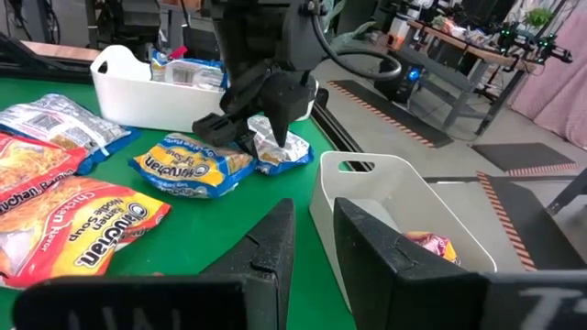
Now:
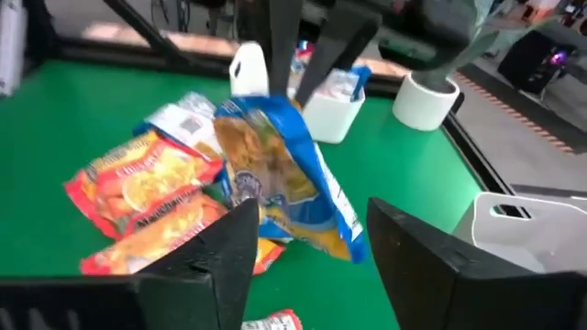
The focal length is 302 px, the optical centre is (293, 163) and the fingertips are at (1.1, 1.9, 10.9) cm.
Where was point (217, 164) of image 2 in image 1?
[79, 154]
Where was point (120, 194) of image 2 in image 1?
out of view
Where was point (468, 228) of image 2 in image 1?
[319, 184]
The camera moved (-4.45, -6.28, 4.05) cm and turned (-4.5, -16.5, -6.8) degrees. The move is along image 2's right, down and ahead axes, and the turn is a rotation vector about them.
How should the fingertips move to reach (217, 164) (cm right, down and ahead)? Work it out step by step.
In image 1: (79, 154)
Lens distortion: small
Corrected for the turn = (79, 154) rotated by (4.5, 16.5, 6.8) degrees = (192, 116)
Parallax in y = 116 - 164 = -48 px
Pixels from centre = 116 - 163 = -47 px
Depth = (focal length · move down - pixels from centre · move ahead) / parallax = (302 · (-6.28) - (-47) · 4.05) / (-48) = (-1896.56 - (-190.35)) / (-48) = -1706.21 / (-48) = 35.5 cm
Right of the camera = (x - centre x) · depth / focal length = (217 - 293) · 35.5 / 302 = -8.9 cm
Down from the camera = (y - centre y) · depth / focal length = (164 - 163) · 35.5 / 302 = 0.1 cm
From the fingertips = (right, down, depth) - fingertips = (-8.9, 0.1, 35.5) - (1.1, 1.9, 10.9) = (-10.0, -1.8, 24.6) cm
Between the fingers? no
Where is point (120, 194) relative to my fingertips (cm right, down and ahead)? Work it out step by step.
In image 1: out of view, so can't triangulate
Estimated depth ≈ 28.8 cm
Right of the camera = (x - centre x) · depth / focal length = (120 - 293) · 28.8 / 302 = -16.5 cm
Down from the camera = (y - centre y) · depth / focal length = (194 - 163) · 28.8 / 302 = 3.0 cm
From the fingertips = (right, down, depth) - fingertips = (-16.5, 3.0, 28.8) - (1.1, 1.9, 10.9) = (-17.6, 1.1, 17.9) cm
Between the fingers? no
